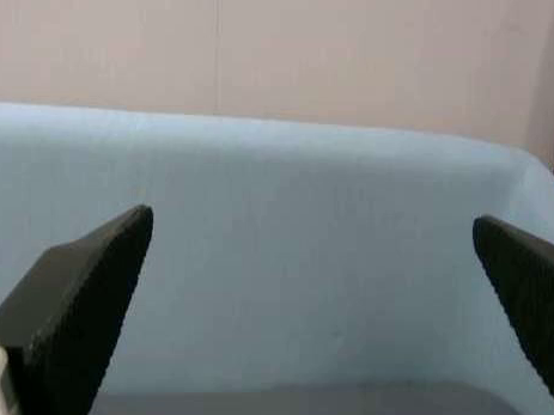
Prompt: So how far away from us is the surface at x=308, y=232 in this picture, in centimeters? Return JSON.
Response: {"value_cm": 37.2}

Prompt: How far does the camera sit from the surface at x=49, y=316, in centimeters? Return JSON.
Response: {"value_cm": 7.7}

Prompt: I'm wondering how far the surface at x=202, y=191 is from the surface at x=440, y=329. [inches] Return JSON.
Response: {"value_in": 10.7}

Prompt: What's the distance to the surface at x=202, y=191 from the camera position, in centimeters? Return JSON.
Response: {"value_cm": 35.2}

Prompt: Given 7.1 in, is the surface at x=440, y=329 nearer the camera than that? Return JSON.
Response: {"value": false}

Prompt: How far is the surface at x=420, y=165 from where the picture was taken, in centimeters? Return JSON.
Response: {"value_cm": 38.1}

